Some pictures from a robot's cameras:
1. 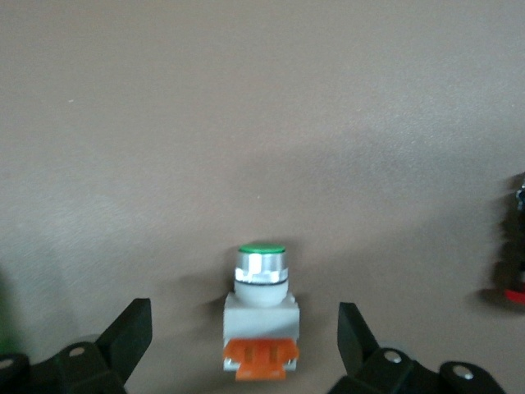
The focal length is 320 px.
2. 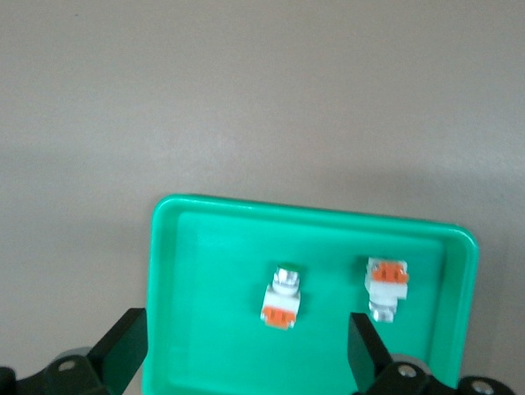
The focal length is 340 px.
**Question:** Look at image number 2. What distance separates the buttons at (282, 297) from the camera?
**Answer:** 13.9 inches

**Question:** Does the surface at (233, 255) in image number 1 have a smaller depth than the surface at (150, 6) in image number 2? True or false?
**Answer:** True

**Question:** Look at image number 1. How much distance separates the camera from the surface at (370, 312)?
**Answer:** 7.1 inches

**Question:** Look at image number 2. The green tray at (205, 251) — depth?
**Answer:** 15.3 inches

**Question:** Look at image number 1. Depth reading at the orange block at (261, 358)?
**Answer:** 5.9 inches

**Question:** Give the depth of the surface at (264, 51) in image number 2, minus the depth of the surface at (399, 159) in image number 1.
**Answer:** 7.1 inches

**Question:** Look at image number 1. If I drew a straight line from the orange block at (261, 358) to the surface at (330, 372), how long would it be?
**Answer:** 2.2 inches

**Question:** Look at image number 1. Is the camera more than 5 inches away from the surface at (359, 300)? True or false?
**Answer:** True

